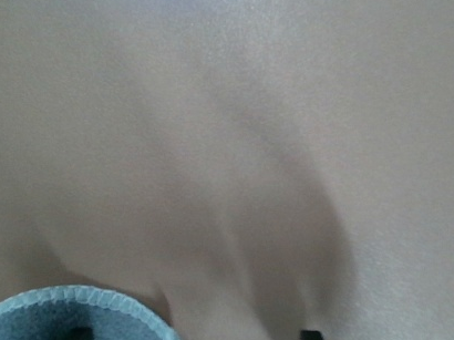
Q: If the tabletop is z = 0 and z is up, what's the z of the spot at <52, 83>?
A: about 0 mm
